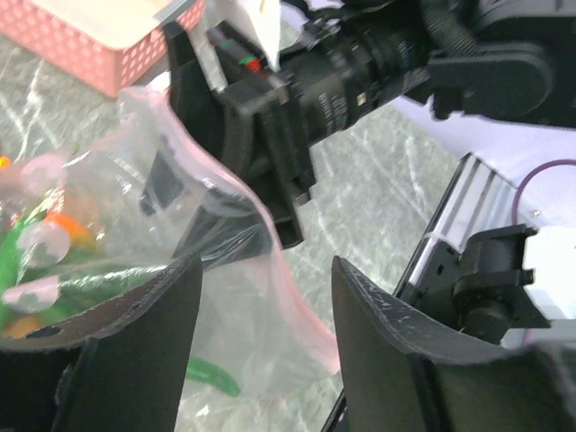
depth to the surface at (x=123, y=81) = 41.8 centimetres
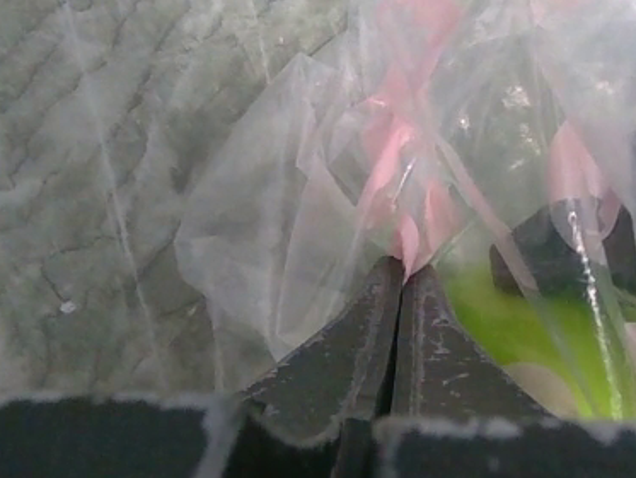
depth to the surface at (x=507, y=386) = 8.3 centimetres
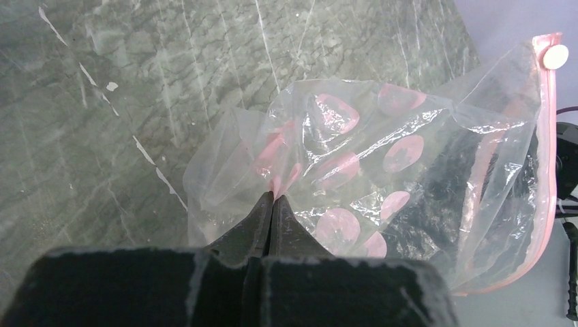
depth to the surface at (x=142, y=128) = 21.2 centimetres
